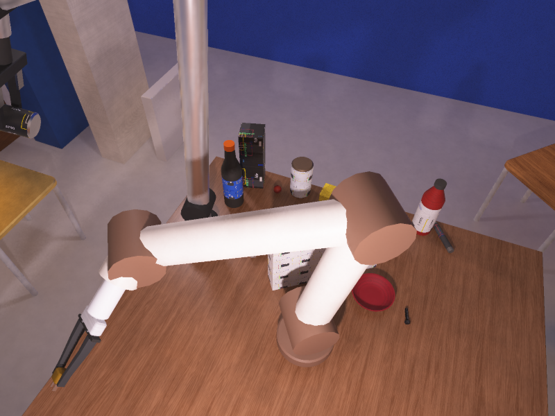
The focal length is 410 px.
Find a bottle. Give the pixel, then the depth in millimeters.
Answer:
(232, 177), 1160 millimeters

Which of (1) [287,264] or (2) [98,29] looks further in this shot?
(2) [98,29]

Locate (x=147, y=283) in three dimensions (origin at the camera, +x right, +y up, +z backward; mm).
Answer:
(-256, -150, -809)

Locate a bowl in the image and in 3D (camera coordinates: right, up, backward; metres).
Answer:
(374, 292), at (0.253, -0.222, -1.072)

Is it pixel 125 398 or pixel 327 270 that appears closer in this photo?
pixel 327 270

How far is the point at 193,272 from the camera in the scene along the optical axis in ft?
3.629

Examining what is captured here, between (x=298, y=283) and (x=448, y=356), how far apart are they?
1.301ft

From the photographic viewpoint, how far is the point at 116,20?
2.274m

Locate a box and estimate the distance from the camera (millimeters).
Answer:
(252,154), 1211 millimeters

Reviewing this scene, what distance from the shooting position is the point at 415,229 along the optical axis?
24.93 inches

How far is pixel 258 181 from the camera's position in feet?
4.240

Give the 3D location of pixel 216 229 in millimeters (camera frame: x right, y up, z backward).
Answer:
(-106, -38, -719)

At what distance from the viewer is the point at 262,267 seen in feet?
3.681

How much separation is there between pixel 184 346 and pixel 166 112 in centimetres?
191.1

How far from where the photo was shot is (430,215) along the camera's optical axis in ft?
3.731

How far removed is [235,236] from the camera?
0.705 meters

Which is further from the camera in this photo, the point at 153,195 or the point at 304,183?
the point at 153,195

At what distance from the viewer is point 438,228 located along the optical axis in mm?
1202

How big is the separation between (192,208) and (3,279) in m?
1.642

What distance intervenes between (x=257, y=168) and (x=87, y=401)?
2.421 ft
